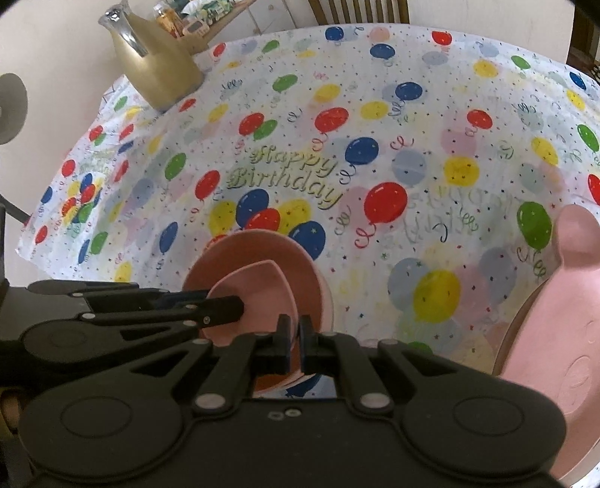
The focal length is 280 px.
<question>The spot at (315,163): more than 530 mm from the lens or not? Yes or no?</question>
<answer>No.</answer>
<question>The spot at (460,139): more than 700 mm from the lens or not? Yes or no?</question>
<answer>No.</answer>
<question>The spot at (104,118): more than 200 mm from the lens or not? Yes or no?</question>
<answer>Yes.</answer>
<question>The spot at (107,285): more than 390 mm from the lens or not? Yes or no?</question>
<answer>No.</answer>
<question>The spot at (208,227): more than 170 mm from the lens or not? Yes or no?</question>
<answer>Yes.</answer>
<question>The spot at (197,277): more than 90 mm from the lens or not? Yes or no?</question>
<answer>Yes.</answer>
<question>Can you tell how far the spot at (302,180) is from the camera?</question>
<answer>315 mm.</answer>
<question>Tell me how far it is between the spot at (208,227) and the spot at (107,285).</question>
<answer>182 mm.</answer>
